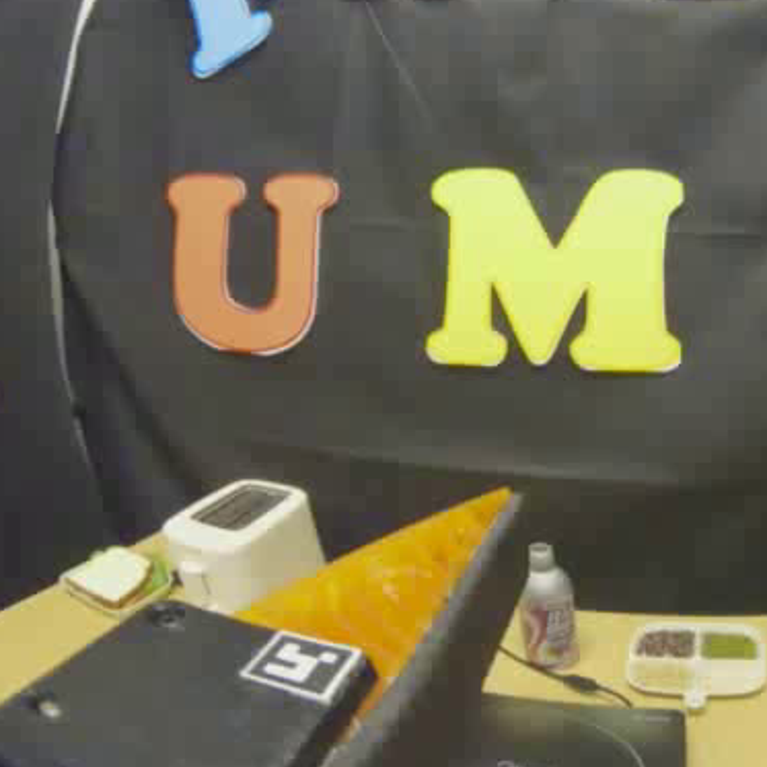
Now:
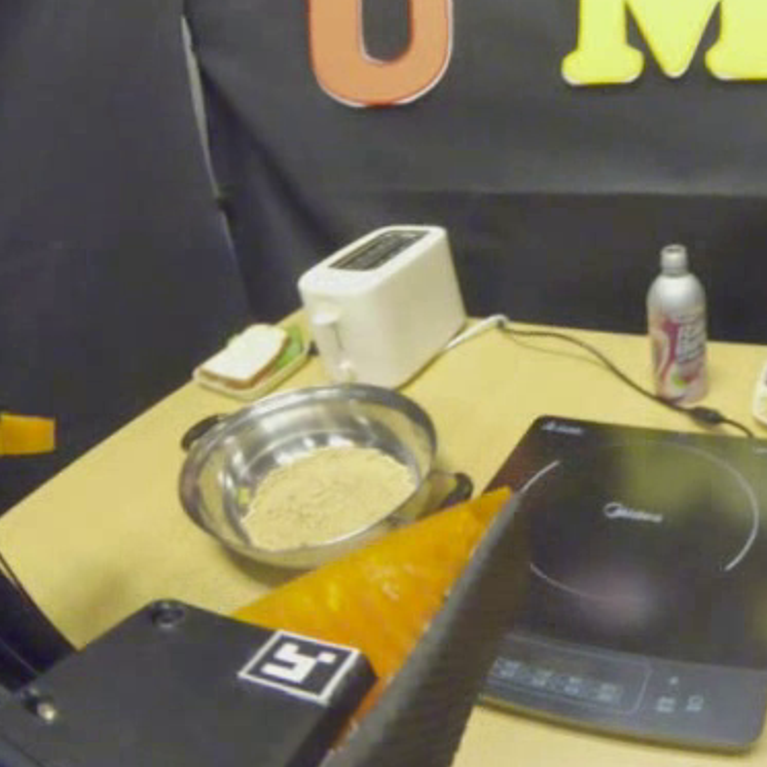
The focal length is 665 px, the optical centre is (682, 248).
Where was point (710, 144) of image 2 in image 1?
[573, 430]
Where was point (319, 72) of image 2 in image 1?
[181, 306]
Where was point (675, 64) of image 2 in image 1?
[539, 352]
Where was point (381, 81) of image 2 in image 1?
[244, 327]
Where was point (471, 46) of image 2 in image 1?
[336, 307]
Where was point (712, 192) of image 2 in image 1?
[574, 475]
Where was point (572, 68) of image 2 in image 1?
[436, 347]
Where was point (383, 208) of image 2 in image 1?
[245, 459]
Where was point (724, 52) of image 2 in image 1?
[588, 343]
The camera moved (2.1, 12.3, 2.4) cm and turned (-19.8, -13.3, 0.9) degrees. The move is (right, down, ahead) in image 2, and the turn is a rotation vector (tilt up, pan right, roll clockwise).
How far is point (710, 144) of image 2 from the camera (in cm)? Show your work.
Same point in image 1: (573, 430)
Lens distortion: too large to triangulate
Depth by eye ≈ 86.9 cm
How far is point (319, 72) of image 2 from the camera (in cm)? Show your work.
Same point in image 1: (181, 306)
Lens distortion: too large to triangulate
Depth by eye ≈ 92.9 cm
